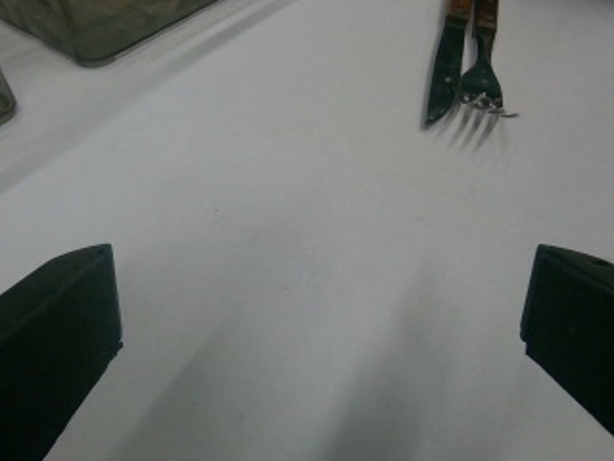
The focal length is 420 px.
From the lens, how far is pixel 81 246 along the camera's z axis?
136 mm

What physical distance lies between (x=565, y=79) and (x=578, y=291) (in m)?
0.220

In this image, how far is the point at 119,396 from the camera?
11.0 centimetres

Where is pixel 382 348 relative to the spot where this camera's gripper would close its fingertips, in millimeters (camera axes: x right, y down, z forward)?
(21, 29, 17)

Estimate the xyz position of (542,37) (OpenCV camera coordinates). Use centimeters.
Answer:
(15.0, -12.4, 27.4)

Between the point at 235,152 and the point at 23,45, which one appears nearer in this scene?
the point at 235,152

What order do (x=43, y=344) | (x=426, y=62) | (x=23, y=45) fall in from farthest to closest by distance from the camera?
(x=426, y=62), (x=23, y=45), (x=43, y=344)

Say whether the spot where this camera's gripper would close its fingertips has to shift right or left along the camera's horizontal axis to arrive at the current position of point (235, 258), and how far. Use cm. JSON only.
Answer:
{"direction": "left", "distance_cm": 2.8}

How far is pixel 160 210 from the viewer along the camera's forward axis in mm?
150

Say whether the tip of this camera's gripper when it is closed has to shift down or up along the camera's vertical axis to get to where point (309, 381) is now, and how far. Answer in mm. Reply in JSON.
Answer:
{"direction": "down", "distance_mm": 36}

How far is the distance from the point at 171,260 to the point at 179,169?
0.042 metres

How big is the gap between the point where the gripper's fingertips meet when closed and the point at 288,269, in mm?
31

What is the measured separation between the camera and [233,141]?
17.6 cm

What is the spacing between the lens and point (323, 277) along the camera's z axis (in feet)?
0.470

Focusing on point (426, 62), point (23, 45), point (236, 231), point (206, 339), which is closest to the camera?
point (206, 339)

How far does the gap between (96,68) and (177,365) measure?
15.2cm

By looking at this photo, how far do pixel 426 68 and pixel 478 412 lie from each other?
17.9 cm

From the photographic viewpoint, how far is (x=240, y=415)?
113mm

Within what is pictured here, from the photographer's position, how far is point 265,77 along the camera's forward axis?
0.677 feet

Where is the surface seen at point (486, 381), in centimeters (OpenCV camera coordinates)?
(5.5, 4.6, 13.0)

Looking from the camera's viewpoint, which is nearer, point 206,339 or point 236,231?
point 206,339

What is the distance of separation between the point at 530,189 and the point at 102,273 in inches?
6.91

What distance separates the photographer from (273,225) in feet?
0.502

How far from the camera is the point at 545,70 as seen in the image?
24.9 centimetres

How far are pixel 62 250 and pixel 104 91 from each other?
0.087 meters

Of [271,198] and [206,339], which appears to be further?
[271,198]

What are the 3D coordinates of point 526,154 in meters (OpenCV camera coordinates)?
(0.102, -0.035, 0.200)
